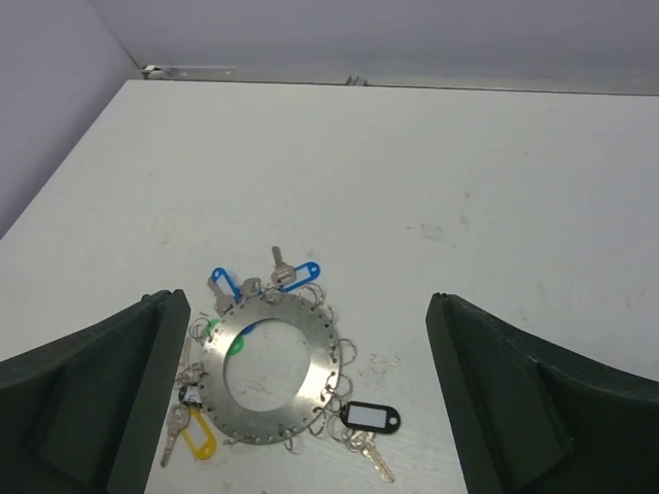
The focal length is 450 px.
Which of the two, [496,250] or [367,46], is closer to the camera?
[496,250]

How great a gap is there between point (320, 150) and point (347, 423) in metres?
0.324

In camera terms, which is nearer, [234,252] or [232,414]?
[232,414]

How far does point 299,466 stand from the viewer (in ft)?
1.173

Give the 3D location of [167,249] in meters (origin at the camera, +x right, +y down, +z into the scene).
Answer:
(-0.194, 0.003, 0.527)

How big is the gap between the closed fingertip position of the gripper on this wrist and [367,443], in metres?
0.249

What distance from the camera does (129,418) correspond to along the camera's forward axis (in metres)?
0.104

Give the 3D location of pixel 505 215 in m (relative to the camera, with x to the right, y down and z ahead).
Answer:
(0.168, -0.030, 0.435)

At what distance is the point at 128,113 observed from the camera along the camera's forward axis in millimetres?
719

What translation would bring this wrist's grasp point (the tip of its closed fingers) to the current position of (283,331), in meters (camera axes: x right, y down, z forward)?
(-0.036, 0.063, 0.279)

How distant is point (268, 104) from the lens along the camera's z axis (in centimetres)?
63.2

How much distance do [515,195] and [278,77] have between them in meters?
0.416

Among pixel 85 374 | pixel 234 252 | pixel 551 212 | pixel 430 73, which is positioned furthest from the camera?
pixel 430 73

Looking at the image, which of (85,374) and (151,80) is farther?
(151,80)

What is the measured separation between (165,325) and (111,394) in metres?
0.036

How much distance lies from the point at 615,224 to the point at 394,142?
0.240 metres

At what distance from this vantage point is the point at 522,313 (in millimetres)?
378

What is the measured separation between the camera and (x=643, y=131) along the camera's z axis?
0.447 metres

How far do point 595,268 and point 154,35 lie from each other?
28.35 inches

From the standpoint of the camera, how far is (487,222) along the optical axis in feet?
1.426

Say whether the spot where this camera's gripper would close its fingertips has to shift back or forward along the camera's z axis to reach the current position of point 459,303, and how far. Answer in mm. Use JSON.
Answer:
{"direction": "back", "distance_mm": 19}

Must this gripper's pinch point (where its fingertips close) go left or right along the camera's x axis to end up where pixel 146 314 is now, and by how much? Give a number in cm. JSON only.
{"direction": "left", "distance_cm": 4.1}

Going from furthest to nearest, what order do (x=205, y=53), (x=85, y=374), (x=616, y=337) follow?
(x=205, y=53)
(x=616, y=337)
(x=85, y=374)

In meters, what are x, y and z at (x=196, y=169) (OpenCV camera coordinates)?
(-0.180, -0.104, 0.595)

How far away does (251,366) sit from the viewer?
41.7 centimetres

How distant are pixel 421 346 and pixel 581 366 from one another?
30.7cm

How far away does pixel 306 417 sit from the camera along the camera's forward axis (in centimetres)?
37.7
